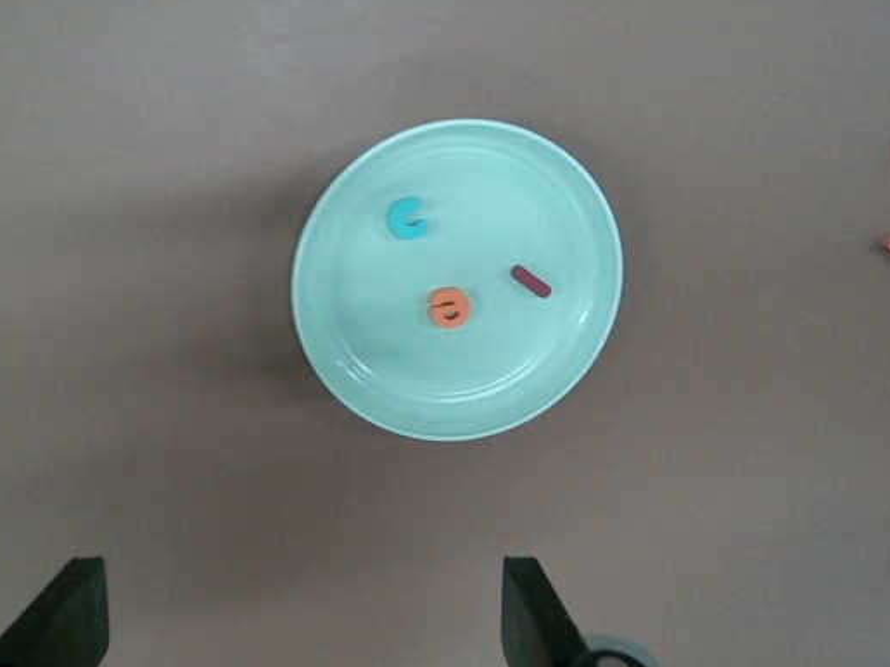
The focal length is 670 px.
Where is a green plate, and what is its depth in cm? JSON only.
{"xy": [500, 203], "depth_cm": 40.2}
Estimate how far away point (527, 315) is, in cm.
42.4
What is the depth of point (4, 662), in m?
0.11
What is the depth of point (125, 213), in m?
0.39
